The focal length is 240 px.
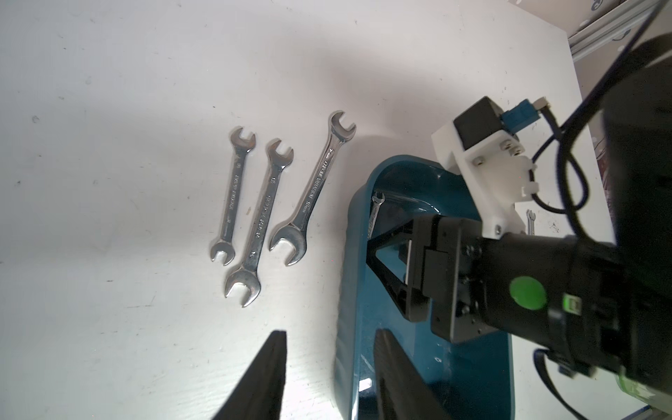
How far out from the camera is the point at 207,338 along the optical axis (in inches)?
7.66

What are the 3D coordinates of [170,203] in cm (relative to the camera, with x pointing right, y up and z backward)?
(-13.9, 0.2, -20.2)

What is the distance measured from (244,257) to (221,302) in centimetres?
3.9

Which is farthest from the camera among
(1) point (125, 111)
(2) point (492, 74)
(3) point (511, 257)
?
(2) point (492, 74)

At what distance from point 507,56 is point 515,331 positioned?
49.8 centimetres

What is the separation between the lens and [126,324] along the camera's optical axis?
7.00 inches

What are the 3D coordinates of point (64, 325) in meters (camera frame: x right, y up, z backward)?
(-0.190, -0.079, -0.166)

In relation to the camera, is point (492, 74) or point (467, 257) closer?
point (467, 257)

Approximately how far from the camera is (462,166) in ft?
0.55

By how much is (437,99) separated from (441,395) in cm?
35.3

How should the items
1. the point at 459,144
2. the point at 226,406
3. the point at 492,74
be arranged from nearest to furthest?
the point at 226,406 < the point at 459,144 < the point at 492,74

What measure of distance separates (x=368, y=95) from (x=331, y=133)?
0.08 m

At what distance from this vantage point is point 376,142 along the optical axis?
29.0cm

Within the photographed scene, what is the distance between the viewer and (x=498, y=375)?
0.22m

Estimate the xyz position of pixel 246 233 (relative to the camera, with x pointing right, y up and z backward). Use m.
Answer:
(-0.081, -0.023, -0.219)

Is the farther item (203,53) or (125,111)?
(203,53)

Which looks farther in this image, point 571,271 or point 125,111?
point 125,111

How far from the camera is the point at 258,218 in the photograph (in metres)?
0.22

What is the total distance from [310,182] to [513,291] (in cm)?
18.6

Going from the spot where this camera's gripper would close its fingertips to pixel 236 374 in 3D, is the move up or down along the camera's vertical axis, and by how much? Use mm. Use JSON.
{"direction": "down", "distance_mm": 82}

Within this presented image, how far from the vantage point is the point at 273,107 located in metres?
0.25

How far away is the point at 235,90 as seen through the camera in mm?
239

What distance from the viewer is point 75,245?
0.574 feet

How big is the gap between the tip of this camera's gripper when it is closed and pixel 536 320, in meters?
0.10

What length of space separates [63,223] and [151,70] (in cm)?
13.9

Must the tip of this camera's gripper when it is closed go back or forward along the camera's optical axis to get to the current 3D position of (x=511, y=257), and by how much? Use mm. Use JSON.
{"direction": "forward", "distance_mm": 38}

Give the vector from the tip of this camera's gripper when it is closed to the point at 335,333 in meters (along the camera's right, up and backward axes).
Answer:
(0.002, -0.067, -0.137)
